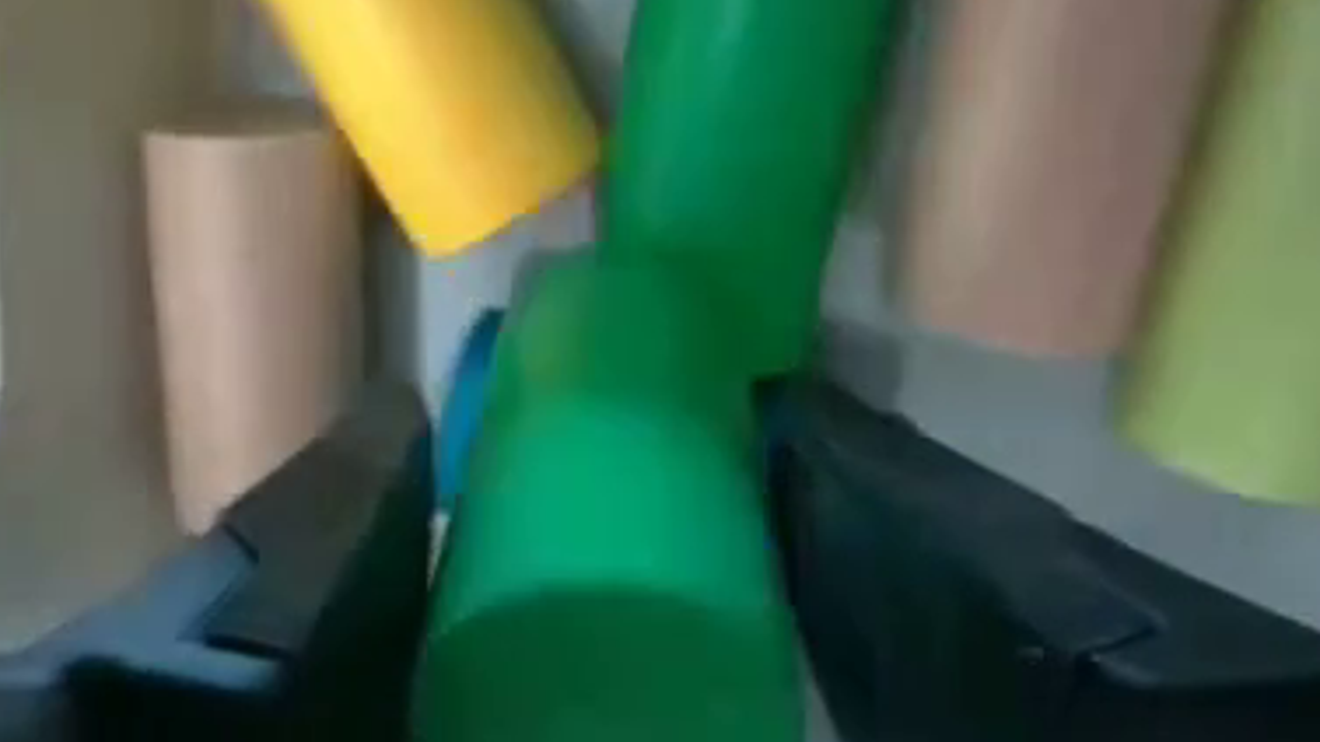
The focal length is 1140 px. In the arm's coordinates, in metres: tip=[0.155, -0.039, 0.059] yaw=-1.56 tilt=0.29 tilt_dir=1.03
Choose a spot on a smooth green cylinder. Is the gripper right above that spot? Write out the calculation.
Smooth green cylinder: at (610, 561)
Going straight down, the gripper lands at: (598, 436)
Gap right in the picture ≈ 0.007 m
Gap up in the picture ≈ 0.004 m
Picture right, in the arm's axes = (cos(yaw), sin(yaw)) = (cos(-1.56), sin(-1.56)) = (0.011, -1.000)
Picture up, in the arm's axes = (-sin(yaw), cos(yaw)) = (1.000, 0.011)
Move = gap right · picture right + gap up · picture up = 0.007 · (0.011, -1.000) + 0.004 · (1.000, 0.011) = (0.004, -0.007) m
Target = tip + move = (0.155, -0.039) + (0.004, -0.007) = (0.159, -0.046) m
Distance to move = √(0.004² + (-0.007)²) = 0.008 m
Lined up (within 0.02 m)? 0.008 < 0.02, so yes
